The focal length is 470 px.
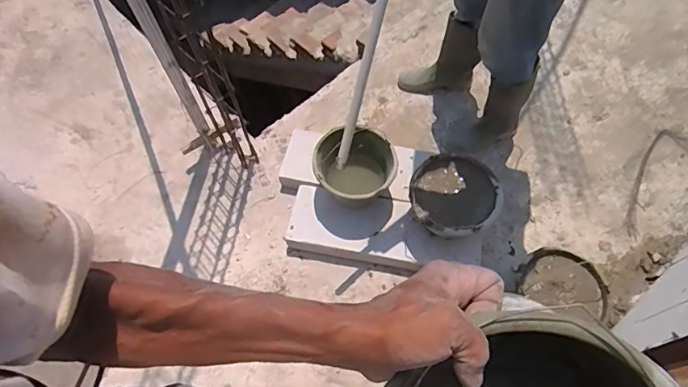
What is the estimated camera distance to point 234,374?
51.29 inches

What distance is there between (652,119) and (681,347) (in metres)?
1.164

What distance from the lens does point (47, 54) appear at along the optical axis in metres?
1.873

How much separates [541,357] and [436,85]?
1.345 meters

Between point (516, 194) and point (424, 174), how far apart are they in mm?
380

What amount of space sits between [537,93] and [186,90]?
3.964 feet

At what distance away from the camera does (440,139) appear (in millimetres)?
1648

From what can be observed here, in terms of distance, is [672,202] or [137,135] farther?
[137,135]

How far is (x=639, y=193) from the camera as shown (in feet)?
5.013

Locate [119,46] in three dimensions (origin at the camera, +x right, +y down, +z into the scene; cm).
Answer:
(-89.1, -58.4, 186.6)

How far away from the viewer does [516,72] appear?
130.6cm

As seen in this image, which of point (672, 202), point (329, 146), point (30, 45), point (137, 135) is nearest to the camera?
point (329, 146)

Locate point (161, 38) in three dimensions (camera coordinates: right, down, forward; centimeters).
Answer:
(-47.6, -40.7, 123.2)

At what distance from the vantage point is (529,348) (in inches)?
18.55

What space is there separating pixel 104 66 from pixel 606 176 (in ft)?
6.162

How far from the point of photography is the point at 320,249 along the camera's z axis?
4.736 feet

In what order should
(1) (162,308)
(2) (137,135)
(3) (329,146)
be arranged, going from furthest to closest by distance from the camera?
1. (2) (137,135)
2. (3) (329,146)
3. (1) (162,308)

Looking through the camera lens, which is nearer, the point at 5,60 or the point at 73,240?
the point at 73,240

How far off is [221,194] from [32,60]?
3.323 feet

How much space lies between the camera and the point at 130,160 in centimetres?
164.2

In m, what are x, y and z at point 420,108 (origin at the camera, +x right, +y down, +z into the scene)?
(0.275, -0.307, 1.695)

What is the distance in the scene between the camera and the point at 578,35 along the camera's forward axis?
179.3 cm
